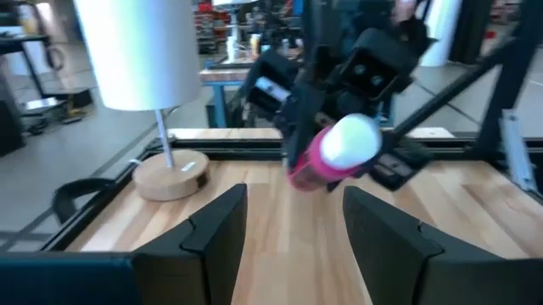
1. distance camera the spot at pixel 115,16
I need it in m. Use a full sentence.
The range from the camera to the spot at pixel 115,16 is 0.350 m.
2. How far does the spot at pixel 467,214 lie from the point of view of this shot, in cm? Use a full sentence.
The spot at pixel 467,214 sits 42.3 cm from the camera.
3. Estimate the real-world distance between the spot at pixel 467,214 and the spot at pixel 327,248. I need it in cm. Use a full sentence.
Measured point to point, the spot at pixel 467,214 and the spot at pixel 327,248 are 23.6 cm apart.
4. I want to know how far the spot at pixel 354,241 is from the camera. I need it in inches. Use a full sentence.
The depth of the spot at pixel 354,241 is 3.8 in.
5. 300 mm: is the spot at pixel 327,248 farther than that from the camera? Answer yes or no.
Yes.
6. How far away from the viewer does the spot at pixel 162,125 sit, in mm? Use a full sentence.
The camera is separated from the spot at pixel 162,125 by 489 mm.
